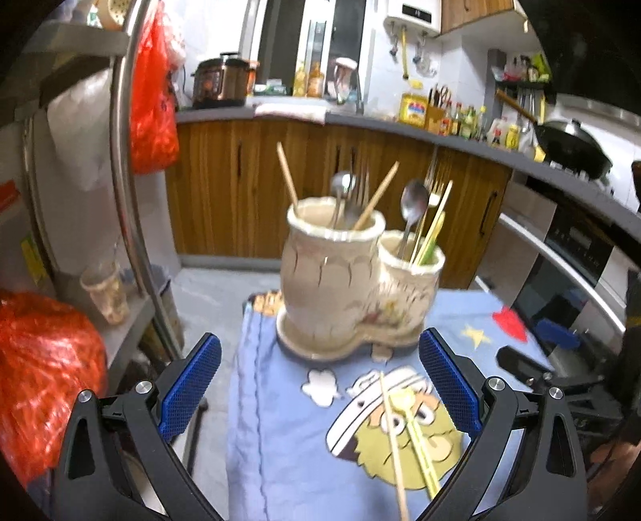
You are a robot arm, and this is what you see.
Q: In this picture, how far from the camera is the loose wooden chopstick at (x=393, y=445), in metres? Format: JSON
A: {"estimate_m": 0.174}
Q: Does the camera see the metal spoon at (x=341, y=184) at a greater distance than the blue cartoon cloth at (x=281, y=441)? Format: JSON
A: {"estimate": true}
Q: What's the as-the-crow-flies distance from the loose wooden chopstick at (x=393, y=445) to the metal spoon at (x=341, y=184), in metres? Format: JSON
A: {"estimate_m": 0.256}
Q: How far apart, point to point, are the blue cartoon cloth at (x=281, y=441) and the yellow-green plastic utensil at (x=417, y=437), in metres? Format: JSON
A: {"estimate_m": 0.126}
